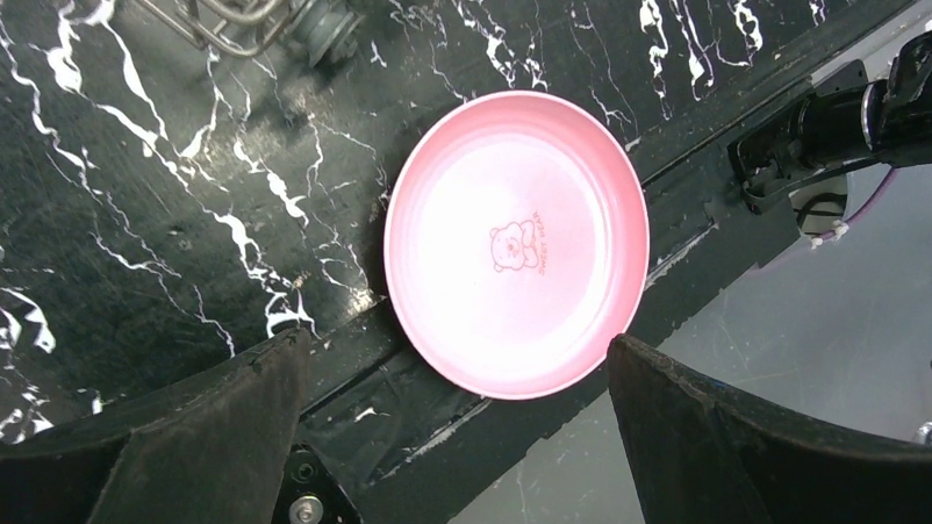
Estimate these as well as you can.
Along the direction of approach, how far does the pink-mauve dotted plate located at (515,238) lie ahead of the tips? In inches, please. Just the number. 6
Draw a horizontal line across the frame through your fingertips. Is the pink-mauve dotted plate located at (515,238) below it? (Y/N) N.
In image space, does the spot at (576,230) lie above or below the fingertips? Above.
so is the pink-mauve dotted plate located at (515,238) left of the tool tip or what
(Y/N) N.
